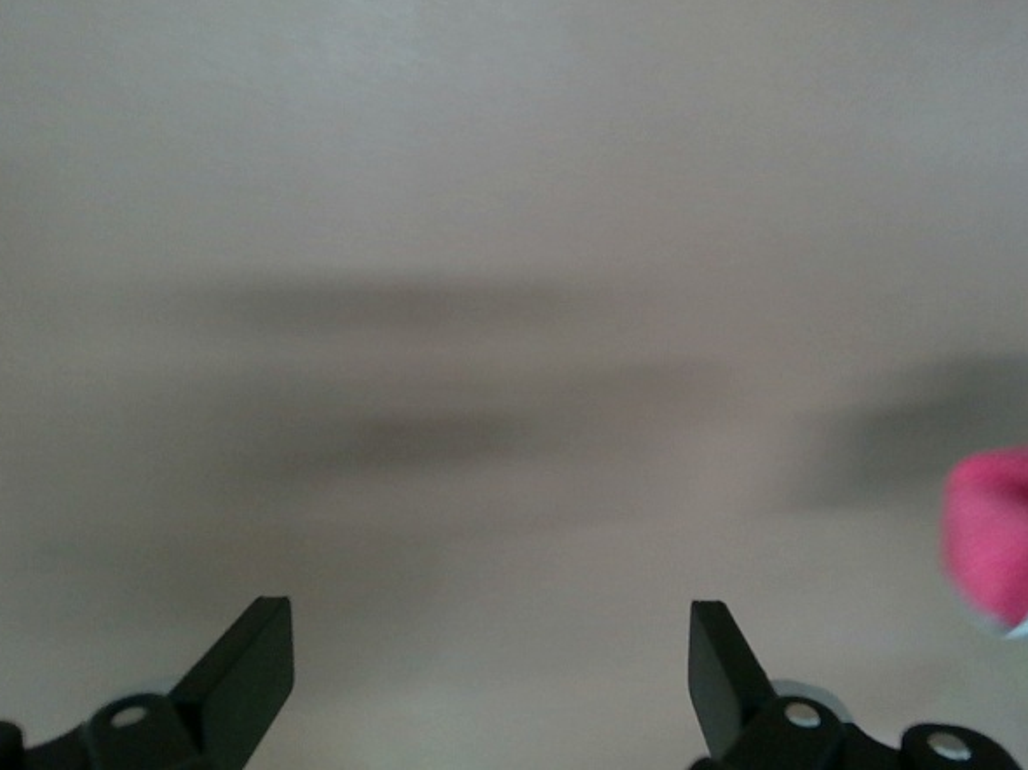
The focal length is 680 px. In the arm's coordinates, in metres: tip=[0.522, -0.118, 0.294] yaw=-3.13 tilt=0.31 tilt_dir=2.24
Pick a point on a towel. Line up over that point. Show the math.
Towel: at (1020, 553)
Going straight down, the gripper lands at: (434, 312)
Offset right in the picture ≈ 0.312 m
Offset up in the picture ≈ -0.119 m
Picture right, in the arm's axes = (cos(yaw), sin(yaw)) = (cos(-3.13), sin(-3.13)) = (-1.000, -0.012)
Picture up, in the arm's axes = (-sin(yaw), cos(yaw)) = (0.012, -1.000)
Move = offset right × picture right + offset up × picture up = 0.312 × (-1.000, -0.012) + (-0.119) × (0.012, -1.000) = (-0.313, 0.115) m
New position = tip + move = (0.522, -0.118) + (-0.313, 0.115) = (0.209, -0.003) m
Length of the move = √((-0.313)² + 0.115²) = 0.333 m
Already lined up (within 0.02 m)? 0.333 ≥ 0.02, so no
